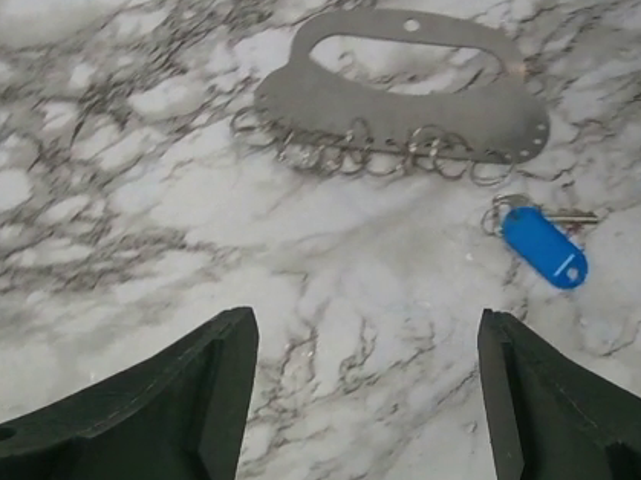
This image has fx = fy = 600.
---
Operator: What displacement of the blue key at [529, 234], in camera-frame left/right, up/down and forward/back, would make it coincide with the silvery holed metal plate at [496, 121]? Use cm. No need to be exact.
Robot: 1 left / 6 up / 2 forward
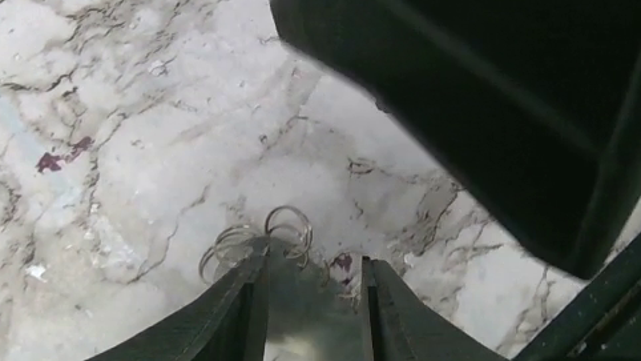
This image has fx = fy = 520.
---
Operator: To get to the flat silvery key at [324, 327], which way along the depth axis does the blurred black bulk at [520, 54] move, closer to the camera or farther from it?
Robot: farther
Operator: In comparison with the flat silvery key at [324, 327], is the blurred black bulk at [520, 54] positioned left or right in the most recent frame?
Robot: right
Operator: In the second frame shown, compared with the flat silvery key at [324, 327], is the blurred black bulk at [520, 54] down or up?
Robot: up
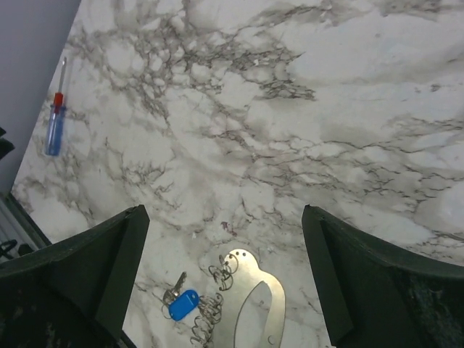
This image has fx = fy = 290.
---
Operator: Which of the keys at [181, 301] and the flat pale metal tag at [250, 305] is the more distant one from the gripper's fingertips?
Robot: keys
